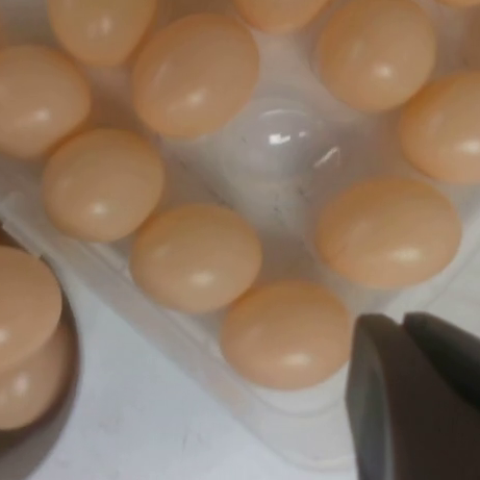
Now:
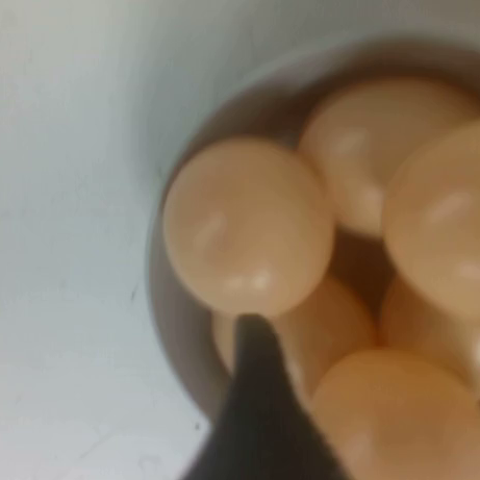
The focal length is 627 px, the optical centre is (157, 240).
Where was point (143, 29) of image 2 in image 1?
out of view
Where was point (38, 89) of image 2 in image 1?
out of view
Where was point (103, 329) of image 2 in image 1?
out of view
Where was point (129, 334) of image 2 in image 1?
out of view
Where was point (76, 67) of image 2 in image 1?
out of view
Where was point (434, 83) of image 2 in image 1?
out of view
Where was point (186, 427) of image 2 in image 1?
out of view
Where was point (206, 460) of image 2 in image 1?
on the gripper
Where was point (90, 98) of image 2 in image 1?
out of view
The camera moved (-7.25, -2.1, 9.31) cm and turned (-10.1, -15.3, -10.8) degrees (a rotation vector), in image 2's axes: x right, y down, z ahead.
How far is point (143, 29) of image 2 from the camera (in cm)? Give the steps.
Same point in image 1: out of view, so can't triangulate
Depth ~ 21.8 cm
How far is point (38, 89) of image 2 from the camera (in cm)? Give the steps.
Same point in image 1: out of view, so can't triangulate
Depth ~ 23.6 cm
